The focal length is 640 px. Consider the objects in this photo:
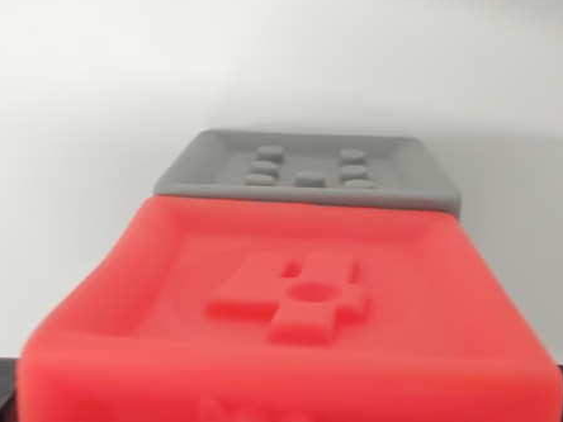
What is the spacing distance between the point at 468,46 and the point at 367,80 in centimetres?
2.5

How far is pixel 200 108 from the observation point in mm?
161

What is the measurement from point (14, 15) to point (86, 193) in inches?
1.79

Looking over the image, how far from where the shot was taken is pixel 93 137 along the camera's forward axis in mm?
164

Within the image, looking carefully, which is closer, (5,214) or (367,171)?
(367,171)

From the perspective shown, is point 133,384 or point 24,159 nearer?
point 133,384

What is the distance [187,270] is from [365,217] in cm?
3.3

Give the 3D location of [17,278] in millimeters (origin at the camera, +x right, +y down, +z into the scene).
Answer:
(-71, 18, 177)

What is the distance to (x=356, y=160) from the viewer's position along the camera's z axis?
0.469ft

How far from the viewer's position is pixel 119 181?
0.168 metres

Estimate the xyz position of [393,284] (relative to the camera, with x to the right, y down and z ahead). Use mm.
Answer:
(16, 10, 89)

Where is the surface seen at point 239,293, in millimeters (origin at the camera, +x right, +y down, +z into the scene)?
(-5, 10, 81)

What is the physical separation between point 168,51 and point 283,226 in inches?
2.78

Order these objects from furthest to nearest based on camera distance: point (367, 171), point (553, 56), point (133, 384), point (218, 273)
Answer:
point (553, 56) → point (367, 171) → point (218, 273) → point (133, 384)

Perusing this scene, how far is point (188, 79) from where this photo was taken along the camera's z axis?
0.159m

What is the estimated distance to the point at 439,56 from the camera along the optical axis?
0.154m

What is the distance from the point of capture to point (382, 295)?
0.281ft

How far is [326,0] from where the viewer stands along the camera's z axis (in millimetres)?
152

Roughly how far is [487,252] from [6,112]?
12.7 centimetres

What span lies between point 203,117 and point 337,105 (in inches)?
1.32

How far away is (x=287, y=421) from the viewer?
2.59 inches

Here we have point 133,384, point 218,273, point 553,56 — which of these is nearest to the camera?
point 133,384
